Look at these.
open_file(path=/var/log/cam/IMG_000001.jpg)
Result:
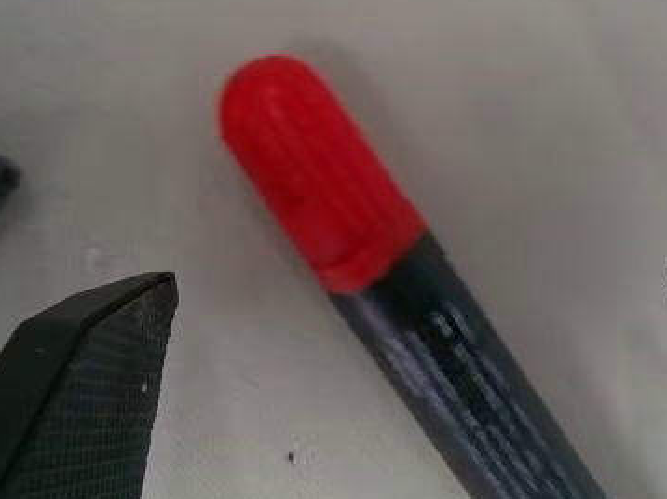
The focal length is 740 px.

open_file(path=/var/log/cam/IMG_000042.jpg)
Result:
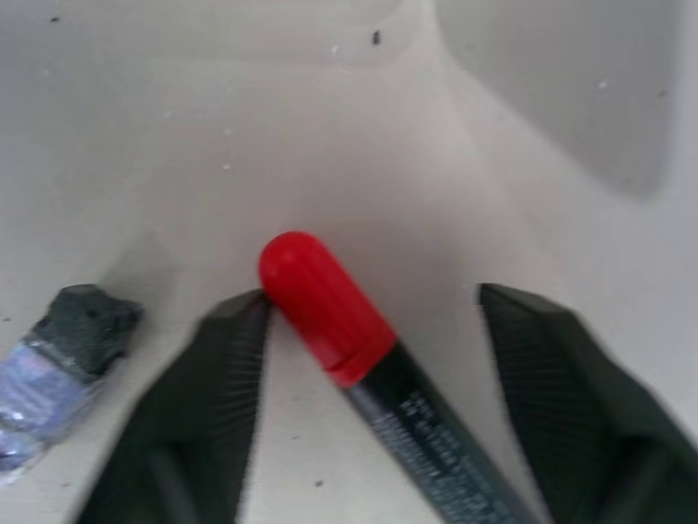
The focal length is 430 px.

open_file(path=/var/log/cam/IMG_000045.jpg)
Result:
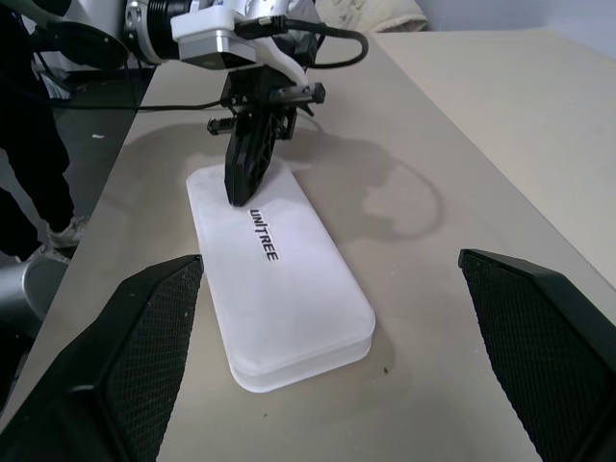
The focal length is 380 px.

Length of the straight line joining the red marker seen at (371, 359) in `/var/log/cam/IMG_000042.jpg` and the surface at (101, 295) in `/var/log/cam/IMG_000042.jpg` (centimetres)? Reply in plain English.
The distance of the red marker seen at (371, 359) in `/var/log/cam/IMG_000042.jpg` from the surface at (101, 295) in `/var/log/cam/IMG_000042.jpg` is about 6.3 centimetres.
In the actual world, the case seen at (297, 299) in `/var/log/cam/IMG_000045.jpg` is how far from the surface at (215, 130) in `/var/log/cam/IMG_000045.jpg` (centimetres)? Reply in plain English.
The distance from the case seen at (297, 299) in `/var/log/cam/IMG_000045.jpg` to the surface at (215, 130) in `/var/log/cam/IMG_000045.jpg` is 17.8 centimetres.
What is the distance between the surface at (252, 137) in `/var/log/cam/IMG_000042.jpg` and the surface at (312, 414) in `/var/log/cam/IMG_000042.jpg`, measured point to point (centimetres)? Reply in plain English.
The estimated distance from the surface at (312, 414) in `/var/log/cam/IMG_000042.jpg` to the surface at (252, 137) in `/var/log/cam/IMG_000042.jpg` is 7.1 centimetres.
